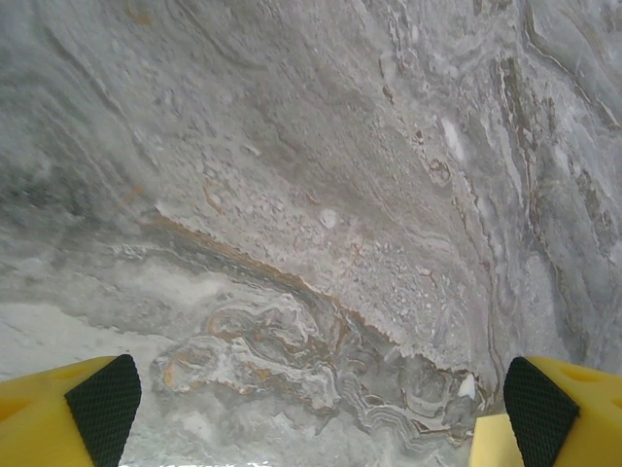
Question: Which is further off, the surface at (496, 239) or the surface at (69, 267)?
Answer: The farther one is the surface at (496, 239).

Question: Which is further off, the surface at (404, 351) or the surface at (171, 53)?
Answer: The farther one is the surface at (404, 351).

Question: Which is further off, the surface at (602, 123) or the surface at (281, 173)?
Answer: The farther one is the surface at (602, 123).

Question: I'd like to know the distance between the surface at (281, 173) and the surface at (240, 310).
Answer: Estimated: 68mm.

Question: Taking 100mm as the threshold, is the surface at (240, 310) beyond it from the camera? Write 1 for yes and 0 for no.
Answer: 1

Question: Could you work out the distance between the surface at (404, 351) and the surface at (602, 123)?
Answer: Best guess: 334mm.

